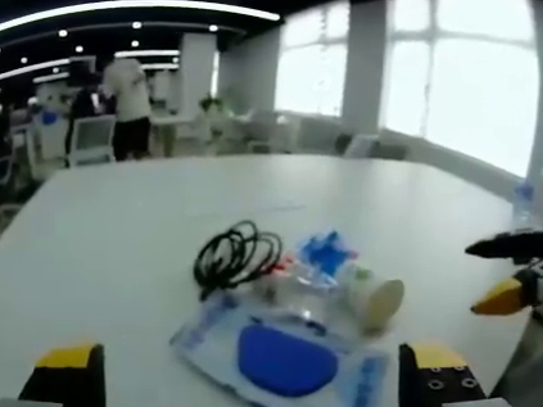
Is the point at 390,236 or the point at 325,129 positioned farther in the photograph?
the point at 325,129

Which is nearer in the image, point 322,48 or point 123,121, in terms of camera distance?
point 123,121

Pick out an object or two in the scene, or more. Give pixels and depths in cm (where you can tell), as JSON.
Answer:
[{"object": "white paper cup", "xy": [374, 297], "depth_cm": 27.9}, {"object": "coiled black cable", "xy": [235, 254]}, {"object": "white table", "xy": [122, 266], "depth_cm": 36.0}]

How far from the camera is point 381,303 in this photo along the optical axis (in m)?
0.286

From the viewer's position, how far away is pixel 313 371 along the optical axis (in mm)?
226

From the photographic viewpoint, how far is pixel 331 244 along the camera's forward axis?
0.442m

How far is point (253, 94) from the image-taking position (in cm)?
524.6

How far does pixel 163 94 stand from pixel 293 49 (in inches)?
118.23

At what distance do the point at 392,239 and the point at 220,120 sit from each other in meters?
3.083

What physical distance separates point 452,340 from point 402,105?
2.735m

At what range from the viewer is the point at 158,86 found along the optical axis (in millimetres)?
5182

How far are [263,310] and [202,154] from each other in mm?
2887

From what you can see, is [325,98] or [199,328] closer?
[199,328]

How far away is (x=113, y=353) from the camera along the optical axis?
8.45 inches

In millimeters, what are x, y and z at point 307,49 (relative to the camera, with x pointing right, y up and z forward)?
(586, 2366, 3684)

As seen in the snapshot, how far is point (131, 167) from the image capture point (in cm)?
89.5

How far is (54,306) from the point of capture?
9.87 inches

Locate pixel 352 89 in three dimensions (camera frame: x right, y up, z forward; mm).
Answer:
(999, 1407, 3037)
